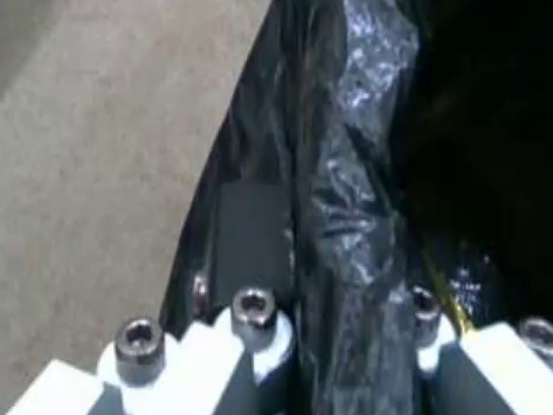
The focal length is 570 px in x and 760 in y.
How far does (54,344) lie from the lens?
17.23 inches

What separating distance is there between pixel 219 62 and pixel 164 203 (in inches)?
5.69

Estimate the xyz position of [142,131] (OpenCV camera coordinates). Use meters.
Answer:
(-0.129, -0.055, 0.537)

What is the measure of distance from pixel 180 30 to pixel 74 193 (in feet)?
0.608

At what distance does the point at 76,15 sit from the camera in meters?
0.586

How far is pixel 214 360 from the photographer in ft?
0.289

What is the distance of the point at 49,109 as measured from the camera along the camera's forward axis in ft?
1.737

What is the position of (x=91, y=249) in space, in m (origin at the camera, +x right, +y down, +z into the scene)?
(-0.157, 0.027, 0.476)

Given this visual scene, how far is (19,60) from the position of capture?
0.548 m

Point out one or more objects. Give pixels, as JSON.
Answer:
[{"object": "crinkly black bag", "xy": [351, 102]}]

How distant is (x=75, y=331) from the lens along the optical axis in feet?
1.457

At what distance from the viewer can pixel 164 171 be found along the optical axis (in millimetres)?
522

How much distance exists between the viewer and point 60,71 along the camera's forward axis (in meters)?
0.551
